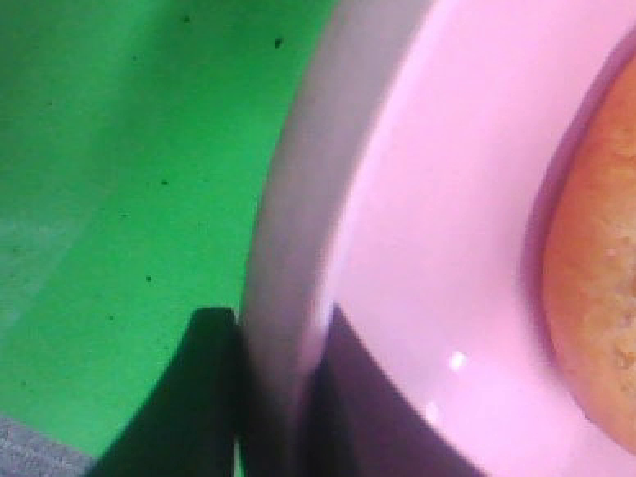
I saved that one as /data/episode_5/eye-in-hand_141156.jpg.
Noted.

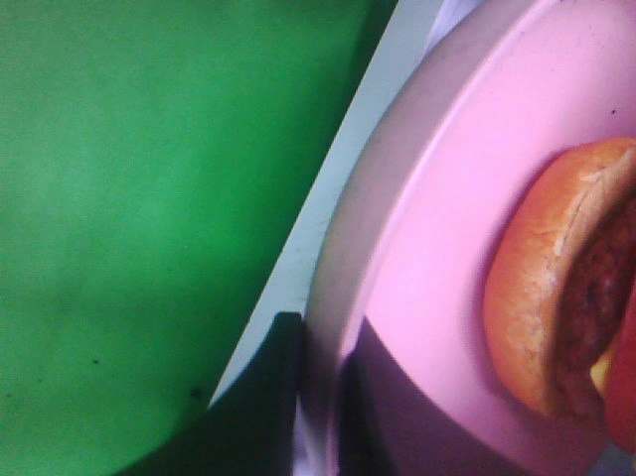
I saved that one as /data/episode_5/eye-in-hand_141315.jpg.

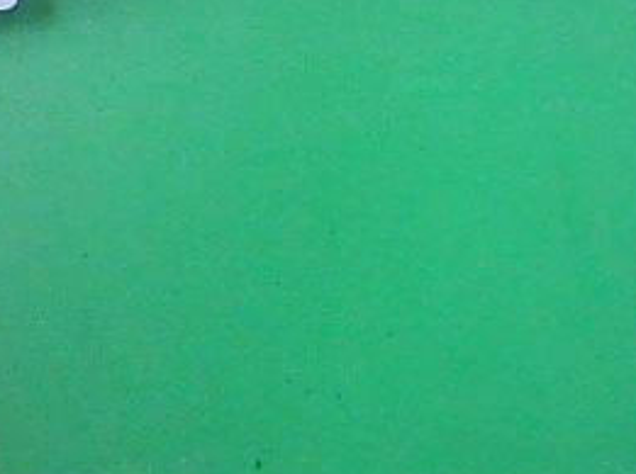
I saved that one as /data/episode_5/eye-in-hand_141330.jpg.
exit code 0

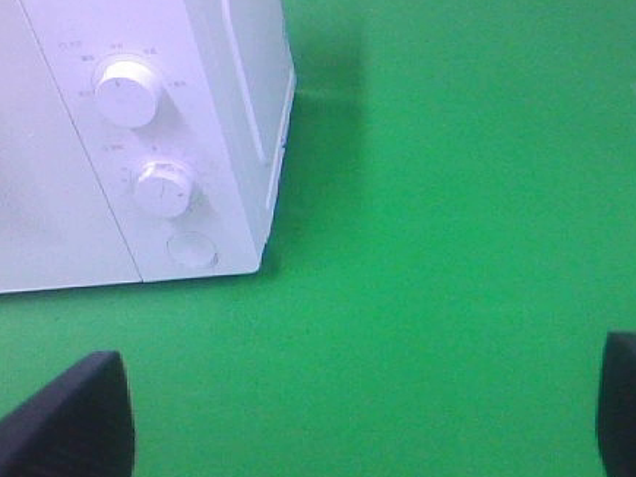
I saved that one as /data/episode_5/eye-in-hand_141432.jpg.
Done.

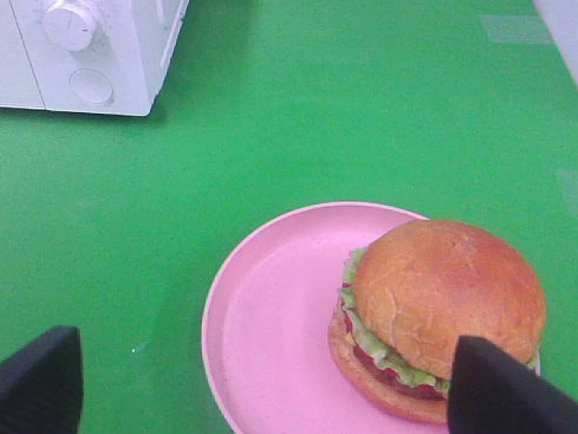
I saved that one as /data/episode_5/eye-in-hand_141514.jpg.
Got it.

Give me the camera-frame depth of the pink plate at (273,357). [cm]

38.8

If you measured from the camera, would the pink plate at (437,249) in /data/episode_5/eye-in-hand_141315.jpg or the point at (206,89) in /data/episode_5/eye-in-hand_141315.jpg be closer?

pink plate at (437,249) in /data/episode_5/eye-in-hand_141315.jpg

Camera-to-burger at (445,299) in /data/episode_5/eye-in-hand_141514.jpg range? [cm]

31.9

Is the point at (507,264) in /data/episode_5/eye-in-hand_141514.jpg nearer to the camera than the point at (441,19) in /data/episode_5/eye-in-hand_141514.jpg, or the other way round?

point at (507,264) in /data/episode_5/eye-in-hand_141514.jpg

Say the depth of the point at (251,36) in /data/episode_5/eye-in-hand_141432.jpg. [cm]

57.3

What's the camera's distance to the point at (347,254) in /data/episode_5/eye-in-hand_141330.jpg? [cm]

45.7

